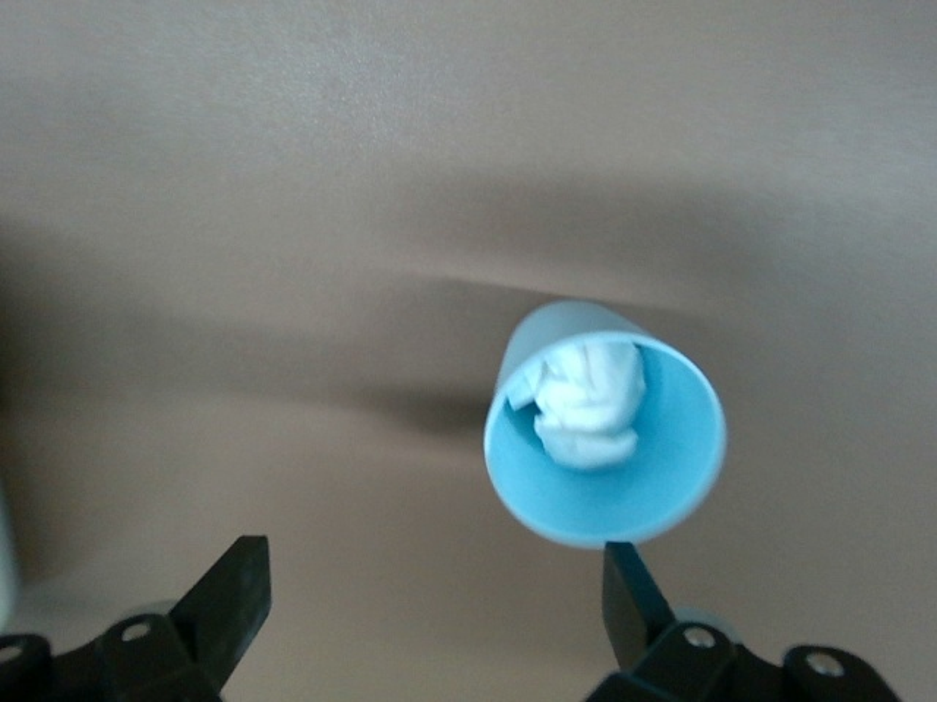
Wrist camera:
> Do I correct left or right to get aligned with the blue cup @ <633, 500>? Tell me briefly.
Right, no doubt.
> What's the forward offset of the blue cup @ <633, 500> from the fingertips along the tool axis? Tell me briefly.
Close to 4.7 centimetres.
